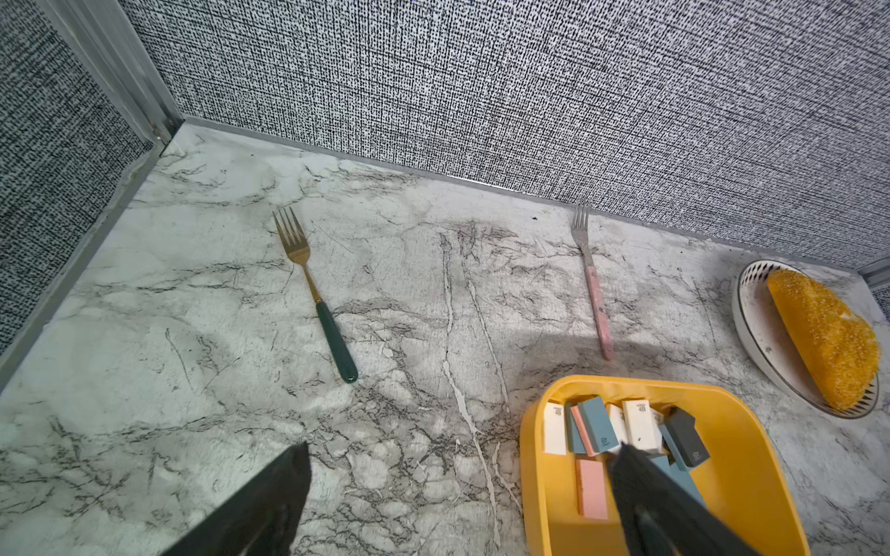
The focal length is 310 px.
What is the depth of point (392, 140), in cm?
41.9
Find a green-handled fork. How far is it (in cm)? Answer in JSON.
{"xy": [295, 242], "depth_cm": 33.6}
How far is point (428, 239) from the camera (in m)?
0.380
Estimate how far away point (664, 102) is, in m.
0.367
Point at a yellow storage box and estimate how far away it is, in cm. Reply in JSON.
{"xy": [740, 479], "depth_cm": 30.4}
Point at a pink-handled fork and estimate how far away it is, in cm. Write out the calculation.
Location: (579, 223)
Endpoints: (576, 207), (605, 359)
Apparent size = sqrt((605 - 576)**2 + (359 - 207)**2) = 155 px
Physical size ~ 20.3 cm
Depth = focal length * physical size / apparent size = 310 * 20.3 / 155 = 40.6 cm
